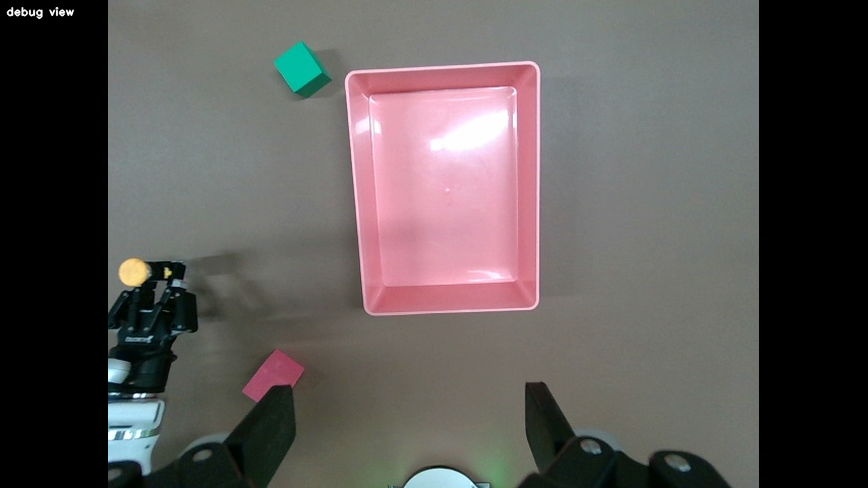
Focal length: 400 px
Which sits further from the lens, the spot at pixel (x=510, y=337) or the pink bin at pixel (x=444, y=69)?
The spot at pixel (x=510, y=337)

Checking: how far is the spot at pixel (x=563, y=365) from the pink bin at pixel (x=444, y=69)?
502 millimetres

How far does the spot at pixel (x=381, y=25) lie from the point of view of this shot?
564 millimetres

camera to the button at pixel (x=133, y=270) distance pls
493 millimetres

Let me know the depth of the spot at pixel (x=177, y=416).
708 millimetres

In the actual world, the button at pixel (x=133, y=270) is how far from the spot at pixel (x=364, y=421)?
432 millimetres

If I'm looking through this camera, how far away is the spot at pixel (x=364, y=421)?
698 millimetres

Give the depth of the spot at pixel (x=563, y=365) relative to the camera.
664 millimetres

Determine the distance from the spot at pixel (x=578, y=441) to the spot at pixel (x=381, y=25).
600 millimetres

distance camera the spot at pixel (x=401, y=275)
641 millimetres

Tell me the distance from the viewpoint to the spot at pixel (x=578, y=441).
108 millimetres

